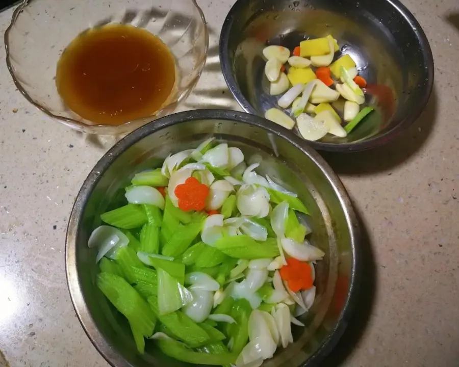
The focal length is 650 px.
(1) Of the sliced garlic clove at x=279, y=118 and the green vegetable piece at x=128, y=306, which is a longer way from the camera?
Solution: sliced garlic clove
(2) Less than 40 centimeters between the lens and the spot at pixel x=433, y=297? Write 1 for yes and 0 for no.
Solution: 0
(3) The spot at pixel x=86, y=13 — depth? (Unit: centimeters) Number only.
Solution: 52.2
